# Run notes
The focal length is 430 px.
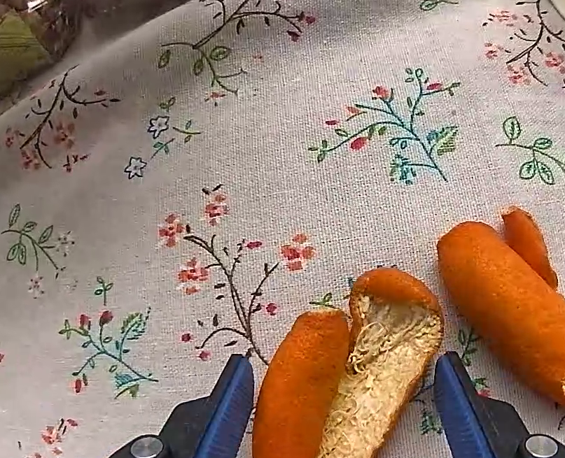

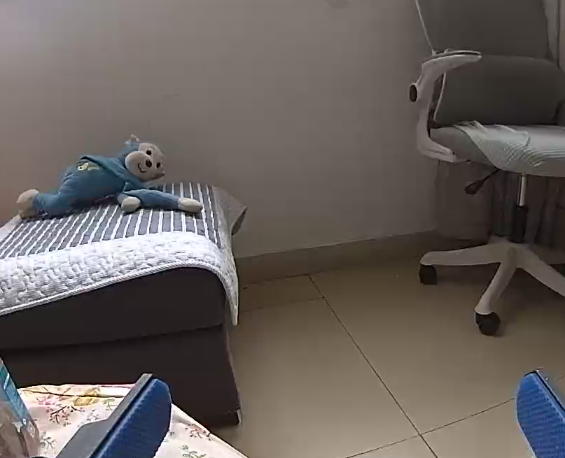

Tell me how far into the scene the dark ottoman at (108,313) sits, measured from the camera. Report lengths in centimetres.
63.9 centimetres
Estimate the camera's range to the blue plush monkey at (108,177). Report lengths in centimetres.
91.6 centimetres
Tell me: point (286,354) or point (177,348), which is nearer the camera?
Point (177,348)
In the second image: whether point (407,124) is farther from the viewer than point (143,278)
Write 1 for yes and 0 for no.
1
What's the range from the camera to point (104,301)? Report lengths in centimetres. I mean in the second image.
62.9 centimetres
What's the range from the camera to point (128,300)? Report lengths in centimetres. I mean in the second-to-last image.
14.3 centimetres
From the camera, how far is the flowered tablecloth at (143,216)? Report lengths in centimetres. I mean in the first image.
15.0 centimetres
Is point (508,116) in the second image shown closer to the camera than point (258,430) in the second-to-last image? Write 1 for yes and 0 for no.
0
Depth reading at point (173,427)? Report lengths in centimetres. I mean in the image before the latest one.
8.6 centimetres
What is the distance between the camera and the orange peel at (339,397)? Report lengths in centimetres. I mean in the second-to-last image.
11.8 centimetres
